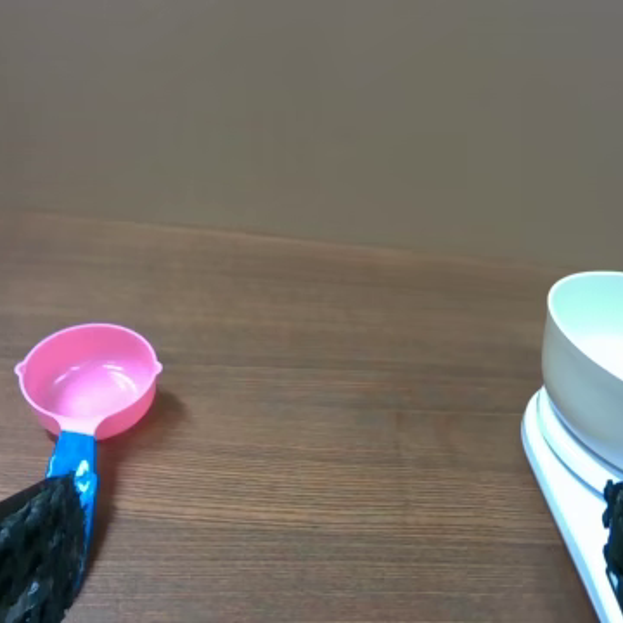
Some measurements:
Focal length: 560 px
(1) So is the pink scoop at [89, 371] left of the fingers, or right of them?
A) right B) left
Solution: B
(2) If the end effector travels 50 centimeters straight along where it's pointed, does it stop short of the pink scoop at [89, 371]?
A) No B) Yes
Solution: A
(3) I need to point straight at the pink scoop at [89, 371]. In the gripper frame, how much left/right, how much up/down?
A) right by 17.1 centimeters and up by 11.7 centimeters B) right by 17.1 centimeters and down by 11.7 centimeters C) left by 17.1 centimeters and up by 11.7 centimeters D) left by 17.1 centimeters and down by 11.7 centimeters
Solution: D
